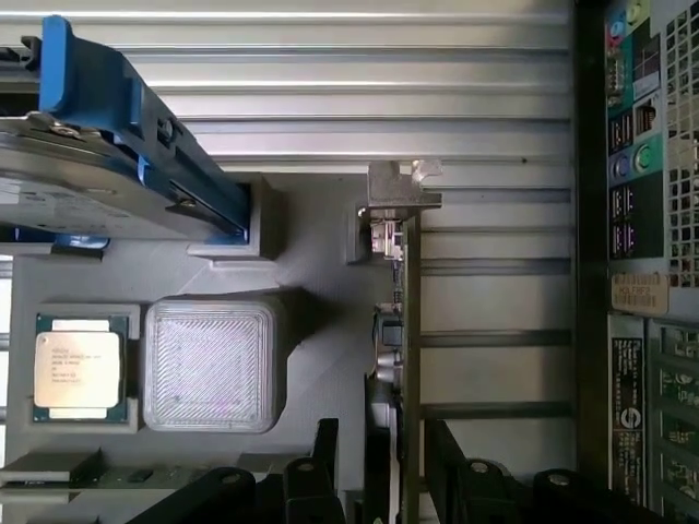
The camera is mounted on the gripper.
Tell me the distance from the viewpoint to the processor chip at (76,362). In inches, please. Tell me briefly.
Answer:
The processor chip at (76,362) is at a depth of 8.4 in.
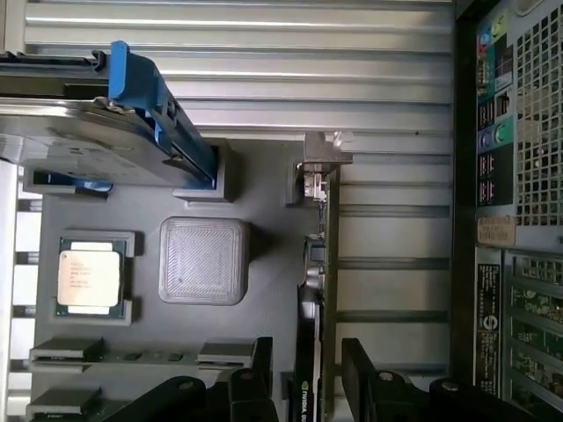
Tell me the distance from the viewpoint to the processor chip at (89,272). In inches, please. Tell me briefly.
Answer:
The processor chip at (89,272) is at a depth of 9.3 in.
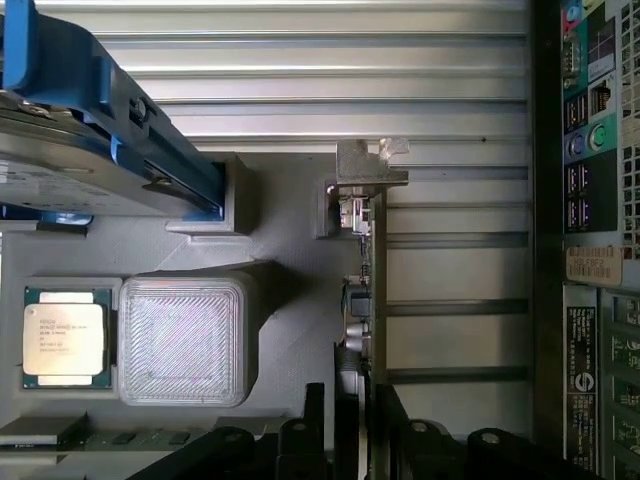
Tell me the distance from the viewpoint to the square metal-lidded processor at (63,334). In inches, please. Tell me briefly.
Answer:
The square metal-lidded processor at (63,334) is at a depth of 8.1 in.
